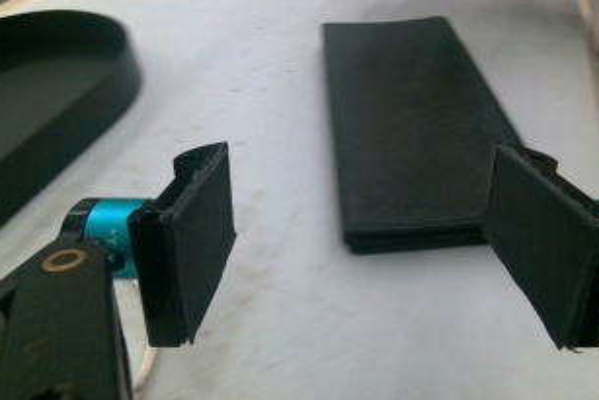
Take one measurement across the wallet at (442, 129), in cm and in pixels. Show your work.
Real size ≈ 9.2 cm
Edge pixels: (334, 140), (509, 123)
Apparent size = sqrt((509 - 334)^2 + (140 - 123)^2) = 176 px
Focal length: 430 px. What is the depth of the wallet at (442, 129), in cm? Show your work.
Depth = focal length * real size / apparent size = 430 * 9.2 / 176 = 22.5 cm
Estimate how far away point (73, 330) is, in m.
0.054
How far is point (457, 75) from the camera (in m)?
0.255
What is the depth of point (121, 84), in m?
0.264
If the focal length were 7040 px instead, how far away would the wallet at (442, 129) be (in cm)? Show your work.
Depth = focal length * real size / apparent size = 7040 * 9.2 / 176 = 368.0 cm
